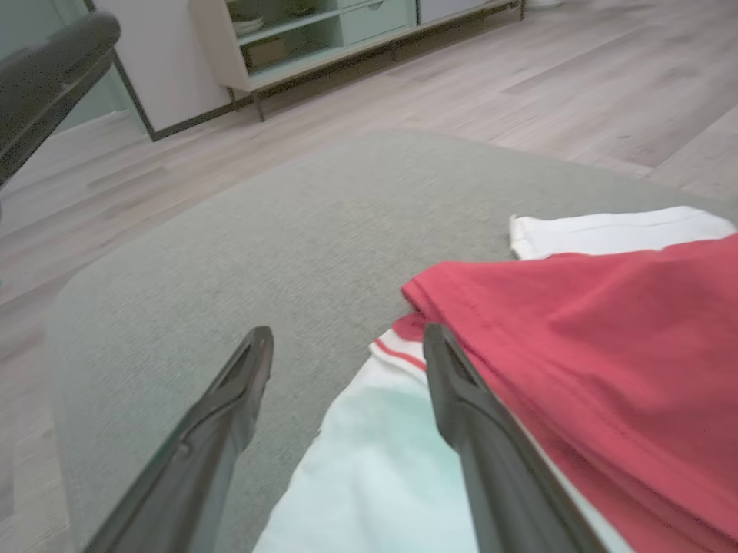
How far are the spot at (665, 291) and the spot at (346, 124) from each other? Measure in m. 1.665 meters
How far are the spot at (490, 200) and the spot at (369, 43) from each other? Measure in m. 1.980 meters
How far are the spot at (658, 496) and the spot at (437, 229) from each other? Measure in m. 0.215 meters
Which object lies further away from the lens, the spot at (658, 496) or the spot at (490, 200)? the spot at (490, 200)
